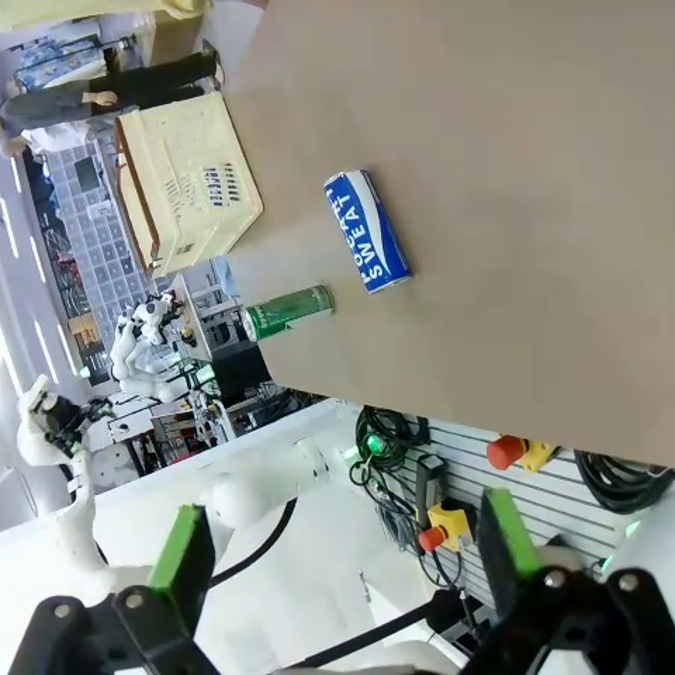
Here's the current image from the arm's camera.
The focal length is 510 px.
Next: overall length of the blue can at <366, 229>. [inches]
5.0 inches
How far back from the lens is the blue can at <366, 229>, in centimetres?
51.1 centimetres
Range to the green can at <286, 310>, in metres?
0.720 metres
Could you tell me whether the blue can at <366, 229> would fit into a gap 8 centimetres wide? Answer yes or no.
yes
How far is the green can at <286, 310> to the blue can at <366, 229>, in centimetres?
23.8 centimetres
